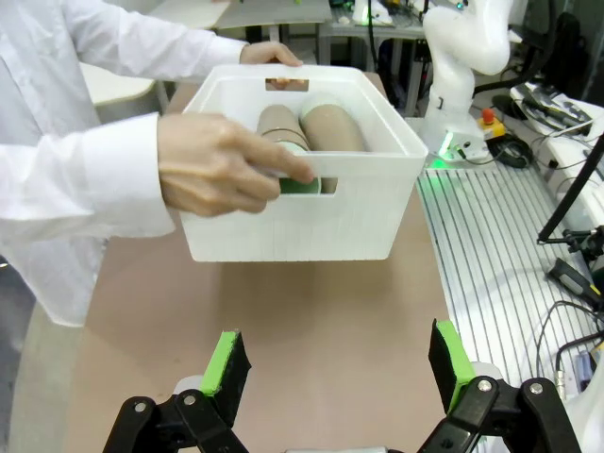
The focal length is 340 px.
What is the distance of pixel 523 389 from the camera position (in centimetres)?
7.9

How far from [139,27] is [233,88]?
0.223 metres

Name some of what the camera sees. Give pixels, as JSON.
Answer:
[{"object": "basket", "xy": [302, 226]}]

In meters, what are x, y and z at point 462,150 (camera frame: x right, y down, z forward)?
(0.454, -0.231, 0.880)

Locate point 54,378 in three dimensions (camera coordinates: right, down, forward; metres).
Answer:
(-1.224, 0.722, 1.255)

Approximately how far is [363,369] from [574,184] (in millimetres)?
498

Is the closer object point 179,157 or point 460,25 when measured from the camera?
point 179,157

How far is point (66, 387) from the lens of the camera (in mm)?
1237

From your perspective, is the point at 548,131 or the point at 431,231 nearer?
the point at 431,231

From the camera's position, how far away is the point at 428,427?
39.0cm

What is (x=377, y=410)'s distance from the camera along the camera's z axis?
1.351ft

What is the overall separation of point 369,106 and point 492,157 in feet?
2.097

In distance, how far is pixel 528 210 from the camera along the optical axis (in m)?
0.795

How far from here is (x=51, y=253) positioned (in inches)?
18.44

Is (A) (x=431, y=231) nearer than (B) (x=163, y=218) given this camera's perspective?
No

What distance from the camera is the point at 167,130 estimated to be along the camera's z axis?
0.813ft

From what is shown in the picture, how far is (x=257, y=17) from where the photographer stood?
5.281 feet

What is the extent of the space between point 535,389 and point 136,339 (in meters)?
0.534
